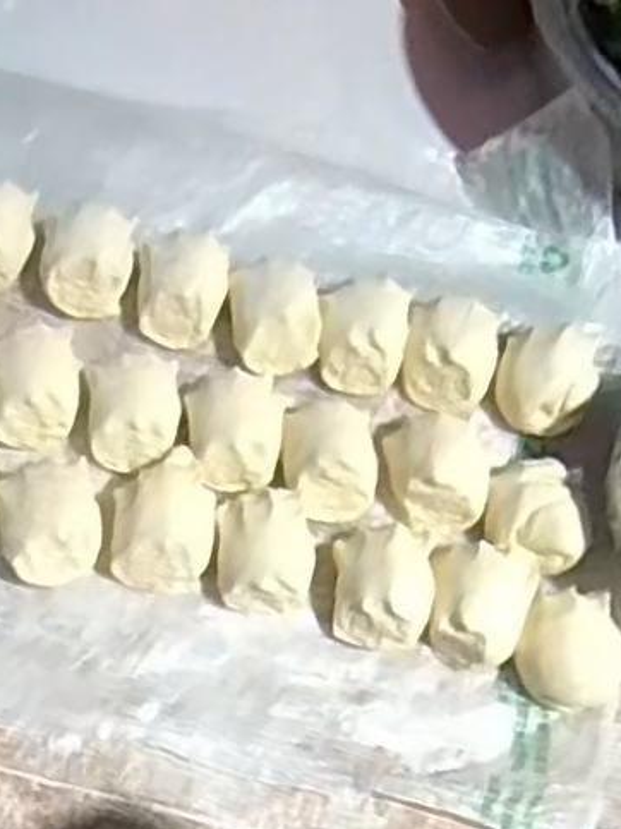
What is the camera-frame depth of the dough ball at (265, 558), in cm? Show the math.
Edge pixels: (265, 488), (265, 612)
Actual span parallel to the image plane ≈ 6.1 cm
Span in the image = 612 − 488 = 124 px
Focal length ≈ 1100 px
Depth = focal length × actual span ÷ span in the image = 1100 × 6.1 ÷ 124 = 54.1 cm
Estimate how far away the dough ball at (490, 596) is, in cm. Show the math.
Edge pixels: (483, 540), (483, 666)
Actual span parallel to the image plane ≈ 6.2 cm
Span in the image = 666 − 540 = 126 px
Depth = focal length × actual span ÷ span in the image = 1100 × 6.2 ÷ 126 = 54.1 cm
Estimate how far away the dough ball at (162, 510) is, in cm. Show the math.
Edge pixels: (174, 447), (173, 593)
Actual span parallel to the image plane ≈ 7.2 cm
Span in the image = √((174 − 173)² + (593 − 447)²) = 146 px
Depth = focal length × actual span ÷ span in the image = 1100 × 7.2 ÷ 146 = 54.2 cm
